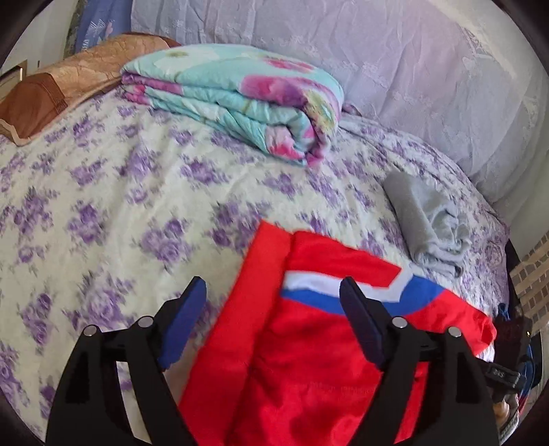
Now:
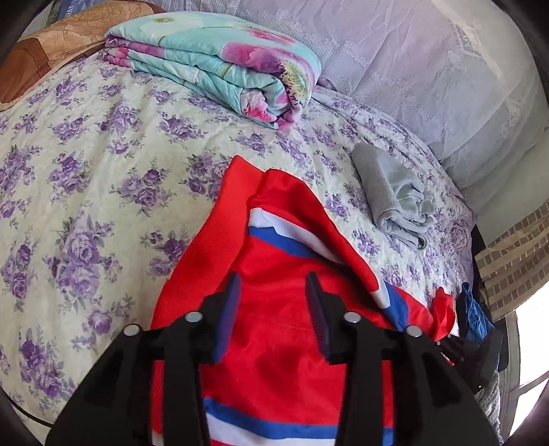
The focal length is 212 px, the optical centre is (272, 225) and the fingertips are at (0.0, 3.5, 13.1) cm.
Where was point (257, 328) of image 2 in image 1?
[292, 389]
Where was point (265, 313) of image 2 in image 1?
[300, 374]
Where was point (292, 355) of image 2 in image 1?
[329, 415]
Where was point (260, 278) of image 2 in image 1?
[291, 339]
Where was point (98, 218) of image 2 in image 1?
[118, 274]
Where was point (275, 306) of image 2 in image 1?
[310, 366]
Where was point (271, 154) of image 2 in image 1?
[302, 196]
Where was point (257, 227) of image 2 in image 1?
[291, 289]
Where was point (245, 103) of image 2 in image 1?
[270, 140]
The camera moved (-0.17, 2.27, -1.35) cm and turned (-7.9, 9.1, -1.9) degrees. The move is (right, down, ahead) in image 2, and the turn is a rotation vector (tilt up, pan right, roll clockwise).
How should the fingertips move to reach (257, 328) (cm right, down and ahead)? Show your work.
Same point in image 1: (292, 389)
Lens distortion: too large to triangulate
Depth by eye ≈ 14.4 cm
Right of the camera ≈ -1.1 cm
Down from the camera ≈ 7.6 cm
Offset = (right, down, depth) − fingertips = (-1.1, 7.6, 14.4) − (0.0, 3.5, 13.1) = (-1.1, 4.1, 1.3) cm
Between the fingers? no
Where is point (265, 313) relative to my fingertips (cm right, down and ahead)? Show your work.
Same point in image 1: (300, 374)
Lens distortion: too large to triangulate
Depth by eye ≈ 15.3 cm
Right of the camera ≈ -0.5 cm
Down from the camera ≈ 6.8 cm
Offset = (right, down, depth) − fingertips = (-0.5, 6.8, 15.3) − (0.0, 3.5, 13.1) = (-0.5, 3.3, 2.2) cm
Between the fingers? no
